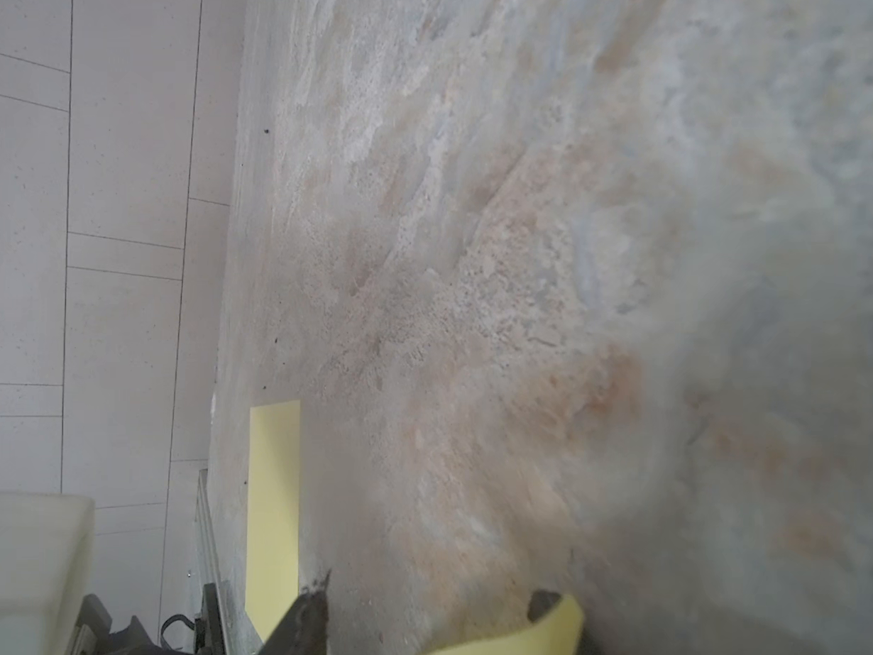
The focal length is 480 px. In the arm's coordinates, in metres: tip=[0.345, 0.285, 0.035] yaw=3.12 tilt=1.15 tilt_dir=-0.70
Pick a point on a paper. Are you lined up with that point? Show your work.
Paper: pixel (275, 420)
Going straight down, the gripper lands at: (523, 593)
Error right in the image ≈ -0.245 m
Error up in the image ≈ 0.034 m
Image right, in the arm's axes = (cos(yaw), sin(yaw)) = (cos(3.12), sin(3.12)) = (-1.000, 0.022)
Image up, in the arm's axes = (-sin(yaw), cos(yaw)) = (-0.022, -1.000)
Move = error right * image right + error up * image up = -0.245 * (-1.000, 0.022) + 0.034 * (-0.022, -1.000) = (0.244, -0.039) m
Goal = tip + move = (0.345, 0.285) + (0.244, -0.039) = (0.589, 0.246) m
Length of the move = sqrt(0.244^2 + (-0.039)^2) = 0.247 m
Lined up (within 0.02 m)? 0.247 >= 0.02, so no
